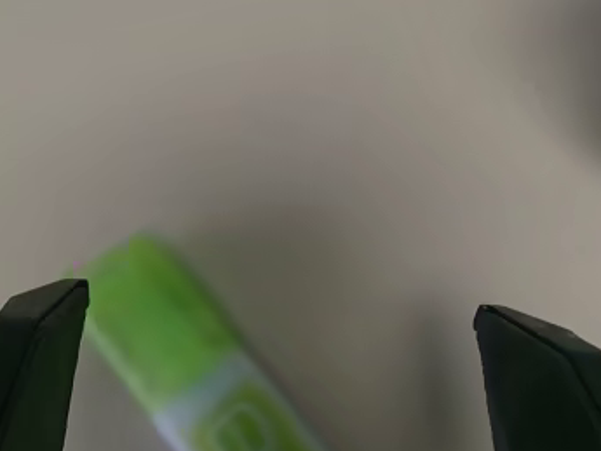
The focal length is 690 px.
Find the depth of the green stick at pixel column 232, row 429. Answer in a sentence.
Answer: The range from the camera to the green stick at pixel column 232, row 429 is 0.133 m.
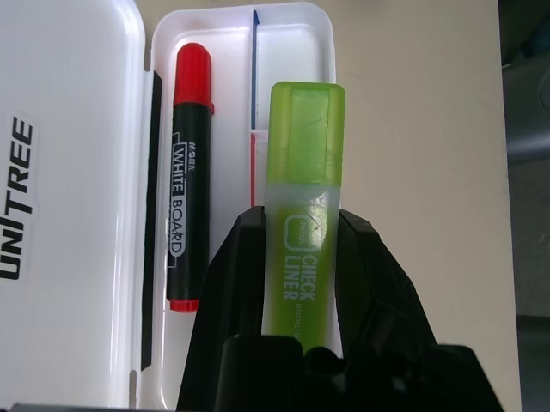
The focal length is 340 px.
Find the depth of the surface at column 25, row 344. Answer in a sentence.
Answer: The range from the camera to the surface at column 25, row 344 is 0.113 m.
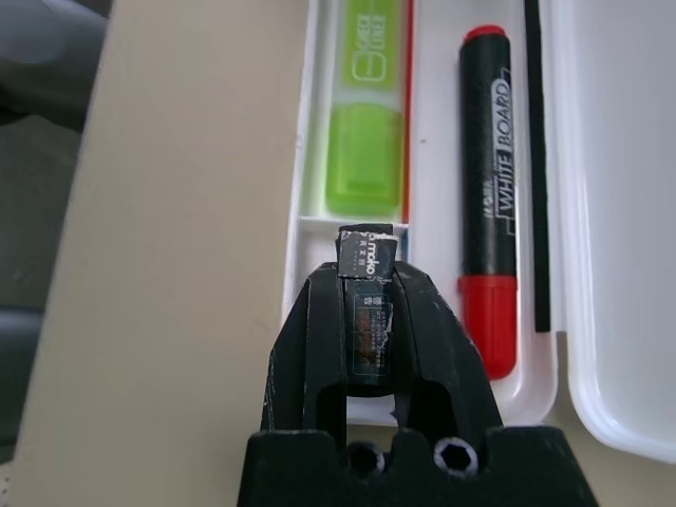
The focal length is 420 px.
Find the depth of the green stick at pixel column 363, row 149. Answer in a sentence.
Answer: The range from the camera to the green stick at pixel column 363, row 149 is 0.144 m.
